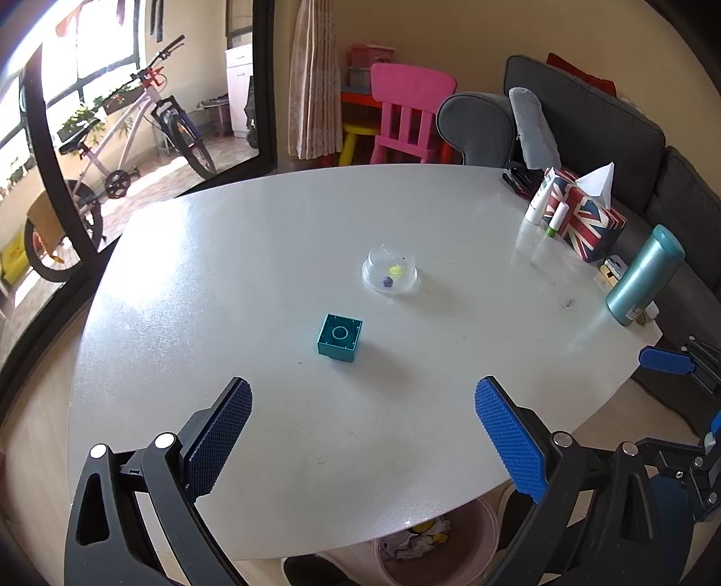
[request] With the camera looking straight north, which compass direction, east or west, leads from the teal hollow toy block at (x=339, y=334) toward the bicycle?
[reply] west
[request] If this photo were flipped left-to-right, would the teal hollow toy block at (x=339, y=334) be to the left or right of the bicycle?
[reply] left
